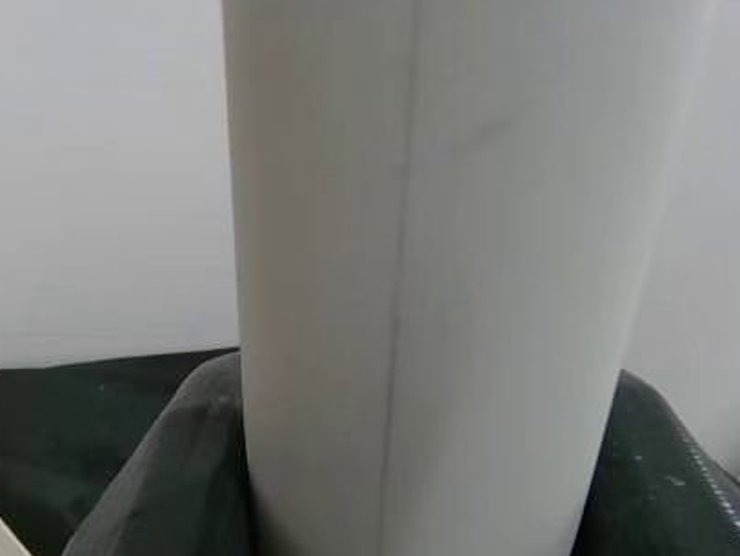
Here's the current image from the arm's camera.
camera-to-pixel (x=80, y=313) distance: 20 inches
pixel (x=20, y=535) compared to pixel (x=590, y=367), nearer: pixel (x=590, y=367)
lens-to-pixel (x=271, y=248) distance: 2 inches
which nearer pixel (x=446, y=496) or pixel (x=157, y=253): pixel (x=446, y=496)
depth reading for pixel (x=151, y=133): 19 inches
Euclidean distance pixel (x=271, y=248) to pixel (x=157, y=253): 19 inches
